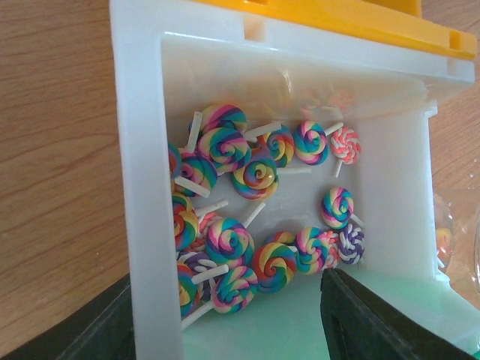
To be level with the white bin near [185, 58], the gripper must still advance 1.9 cm.
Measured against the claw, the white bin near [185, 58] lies left.
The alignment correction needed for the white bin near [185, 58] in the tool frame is 1.6 cm left and 6.8 cm up.
